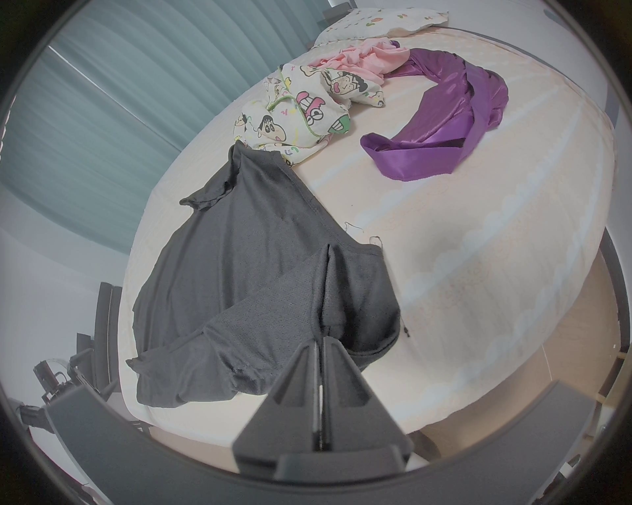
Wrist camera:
Prompt: Give me the difference in range between pixel 385,227 and pixel 388,353, the first being farther. Use cm. Leave out the unit.
Response: 3

Prompt: is pixel 282,219 nearer to camera compared to pixel 212,115
Write 1 for yes and 0 for no.
Response: 1

Prompt: What's the depth to pixel 322,291? Use cm. Leave out the unit.
Response: 12

Prompt: If I drew a straight line from pixel 388,353 to pixel 385,227, how long would it be? Use cm. Leave out the unit.
Response: 10

Prompt: Find the depth of pixel 396,125. Use cm. Leave out the unit.
Response: 17

Prompt: Depth reading at pixel 276,313? Use cm. Leave out the unit.
Response: 13

